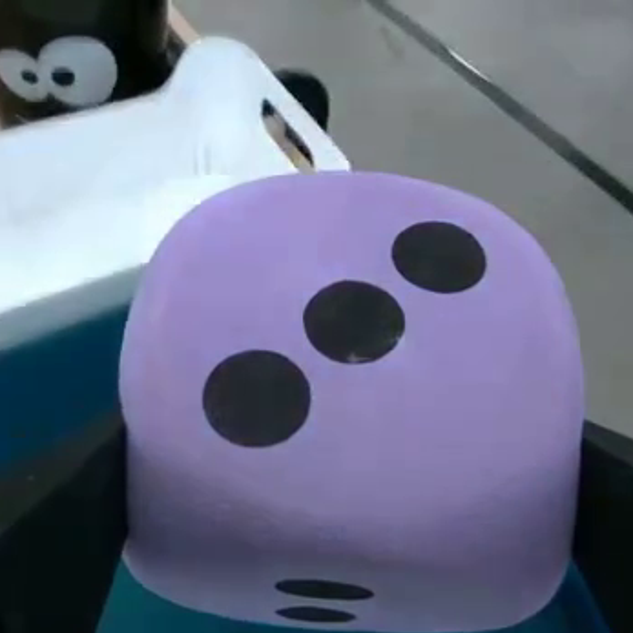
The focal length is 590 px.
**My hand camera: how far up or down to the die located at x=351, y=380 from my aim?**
Up by 1.8cm.

